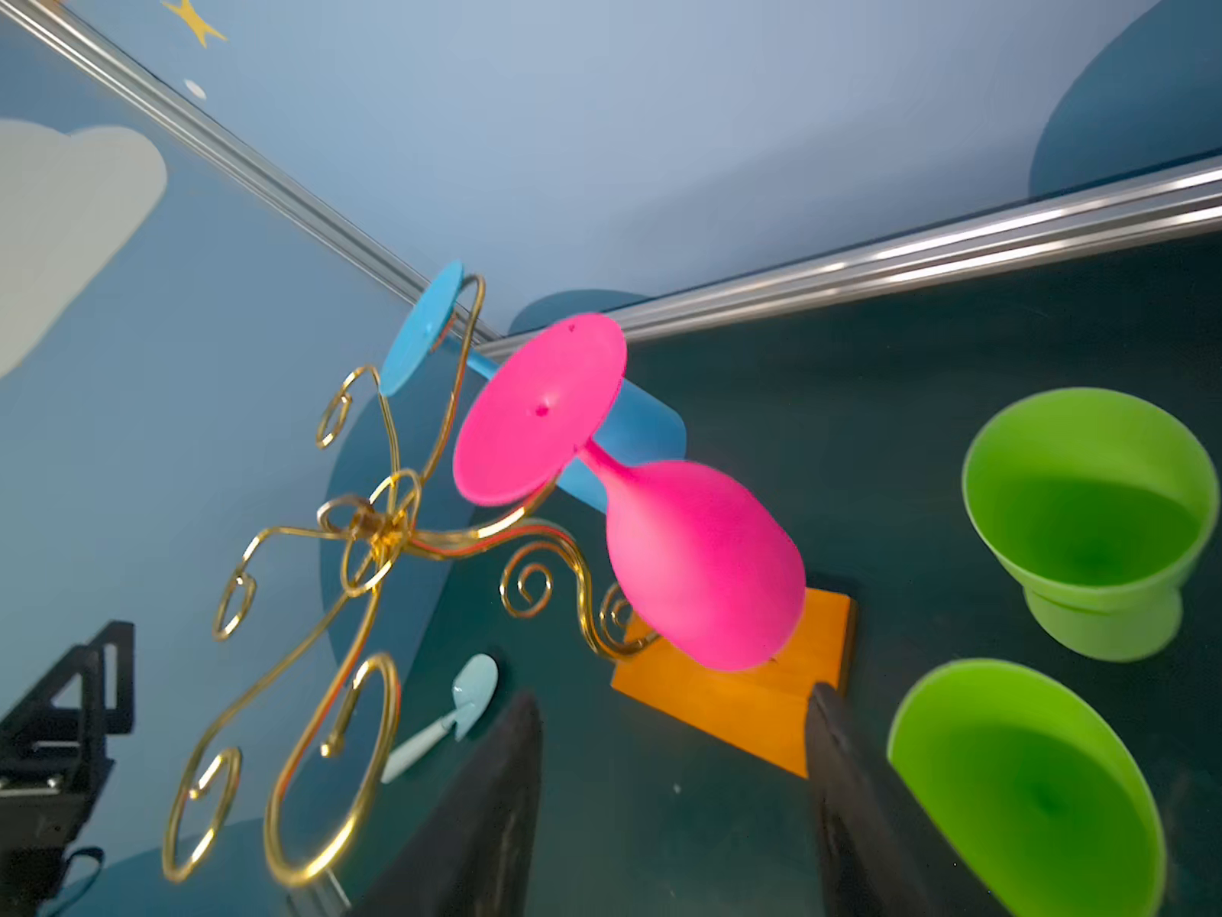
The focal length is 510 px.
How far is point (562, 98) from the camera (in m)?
0.454
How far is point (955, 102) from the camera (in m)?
0.362
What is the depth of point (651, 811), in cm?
43.4
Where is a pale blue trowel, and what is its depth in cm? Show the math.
Pixel: (476, 679)
Edges: (407, 769), (495, 664)
Size in pixels = sqrt((495 - 407)**2 + (769 - 664)**2) = 137 px
Real size ~ 17.3 cm
Distance from the camera = focal length * real size / size in pixels = 510 * 17.3 / 137 = 64.4 cm
